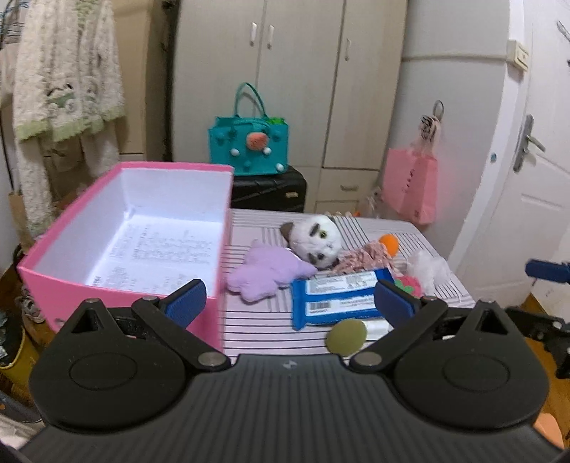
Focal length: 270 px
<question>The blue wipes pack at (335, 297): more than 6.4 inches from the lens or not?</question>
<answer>Yes</answer>
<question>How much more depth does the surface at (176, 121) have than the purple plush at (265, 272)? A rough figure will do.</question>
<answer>26 inches</answer>
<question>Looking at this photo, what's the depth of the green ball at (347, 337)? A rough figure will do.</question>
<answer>10 inches</answer>
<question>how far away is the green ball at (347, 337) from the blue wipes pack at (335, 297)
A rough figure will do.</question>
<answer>2 inches</answer>
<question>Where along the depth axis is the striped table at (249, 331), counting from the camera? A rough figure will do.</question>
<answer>11 inches</answer>
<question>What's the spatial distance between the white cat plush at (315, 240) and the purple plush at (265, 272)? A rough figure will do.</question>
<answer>3 inches</answer>
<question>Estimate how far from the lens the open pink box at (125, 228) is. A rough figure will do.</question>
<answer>16 inches</answer>
